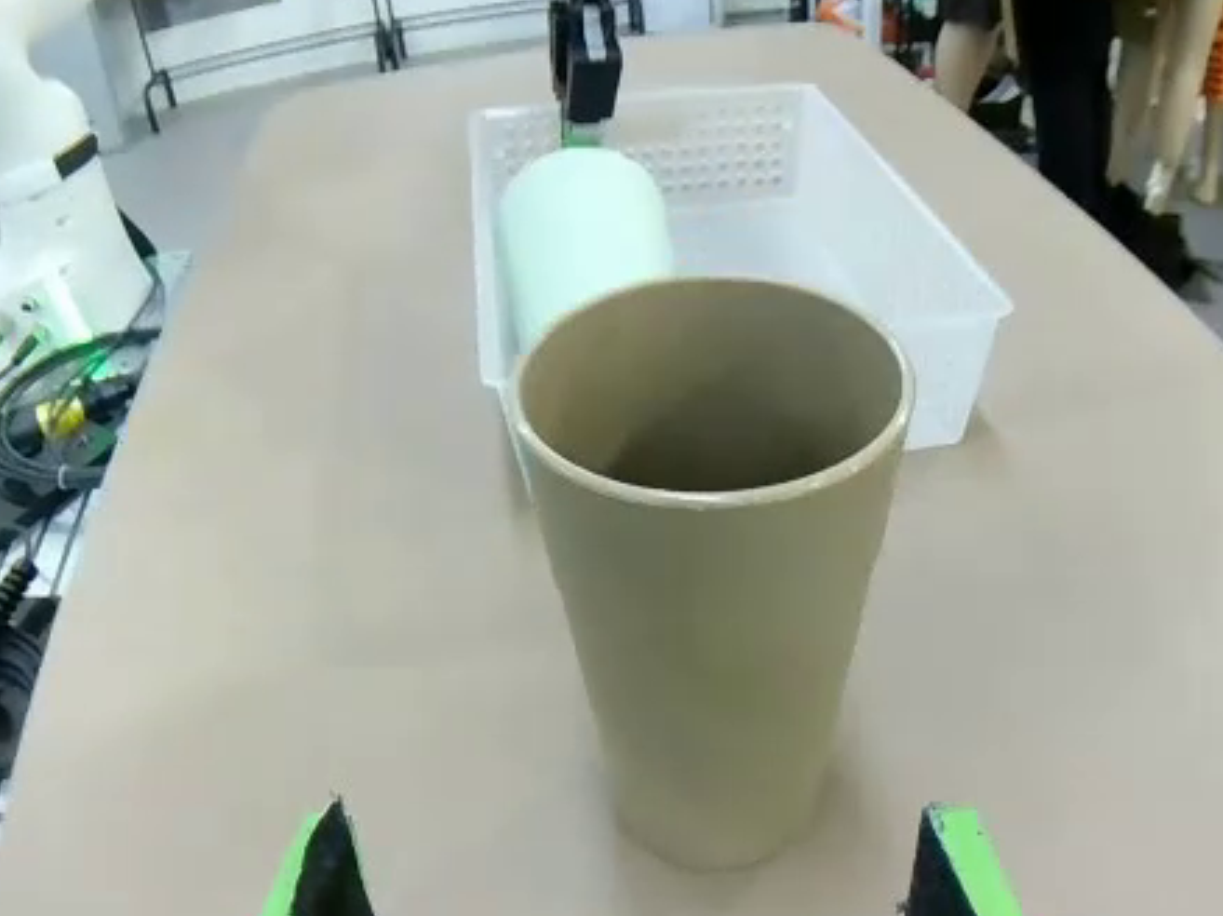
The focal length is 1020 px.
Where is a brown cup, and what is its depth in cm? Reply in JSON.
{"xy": [705, 573], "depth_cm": 19.7}
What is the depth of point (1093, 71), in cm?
167.6
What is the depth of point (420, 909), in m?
0.29
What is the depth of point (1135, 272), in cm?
53.9
